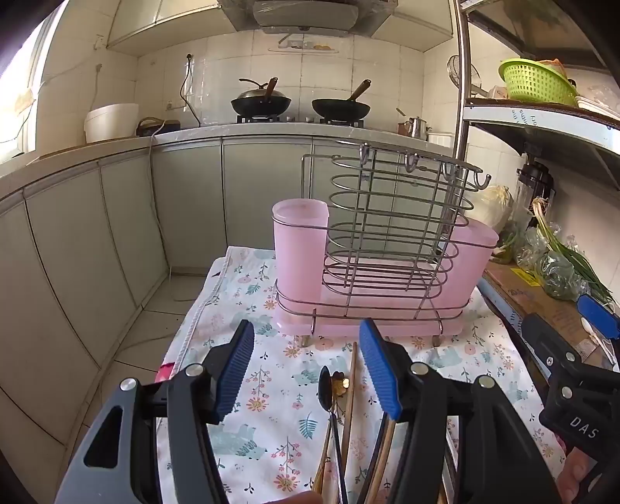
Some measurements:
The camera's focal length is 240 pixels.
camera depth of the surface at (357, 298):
12.4 inches
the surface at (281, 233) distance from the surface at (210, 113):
60.3 inches
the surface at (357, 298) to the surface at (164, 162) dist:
42.3 inches
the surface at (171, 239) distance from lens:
43.1 inches
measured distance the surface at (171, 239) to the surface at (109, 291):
19.2 inches
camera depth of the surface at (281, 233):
9.2 inches
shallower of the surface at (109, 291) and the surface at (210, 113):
the surface at (109, 291)
